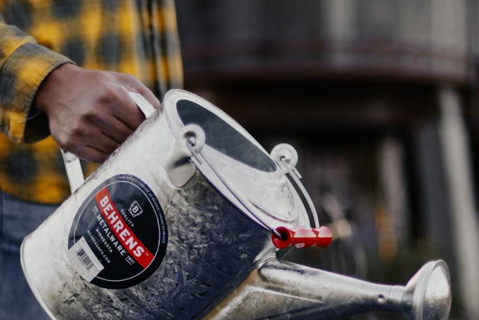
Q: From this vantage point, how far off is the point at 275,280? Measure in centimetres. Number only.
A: 160.6
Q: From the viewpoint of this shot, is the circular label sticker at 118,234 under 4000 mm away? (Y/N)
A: Y
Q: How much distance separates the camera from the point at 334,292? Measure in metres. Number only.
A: 1.573
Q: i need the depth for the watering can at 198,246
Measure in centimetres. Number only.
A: 156.8
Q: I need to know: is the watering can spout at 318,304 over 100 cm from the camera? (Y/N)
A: Y
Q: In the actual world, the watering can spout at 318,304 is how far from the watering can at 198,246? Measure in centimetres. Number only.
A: 15.7
